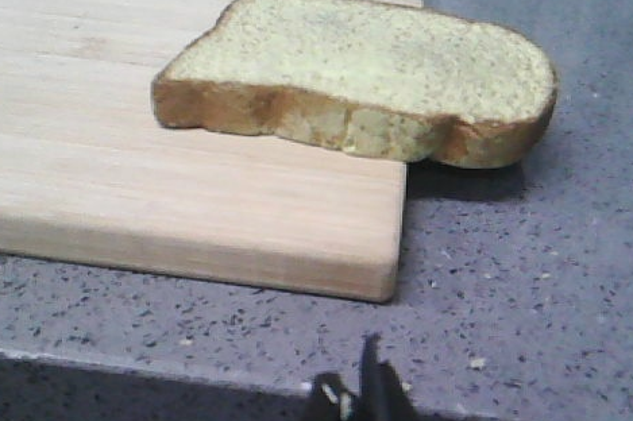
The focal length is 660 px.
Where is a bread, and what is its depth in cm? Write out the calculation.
Position in the image: (369, 85)
Edges: (184, 49), (553, 105)
Span in the image = √((553 − 184)² + (105 − 49)²) = 373 px
Real span ≈ 14.1 cm
Depth = focal length × real span / span in the image = 660 × 14.1 / 373 = 24.9 cm
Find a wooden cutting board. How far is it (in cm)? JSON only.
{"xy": [120, 149], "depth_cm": 23.0}
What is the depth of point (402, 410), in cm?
9.7
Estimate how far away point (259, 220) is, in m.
0.20
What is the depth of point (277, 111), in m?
0.24
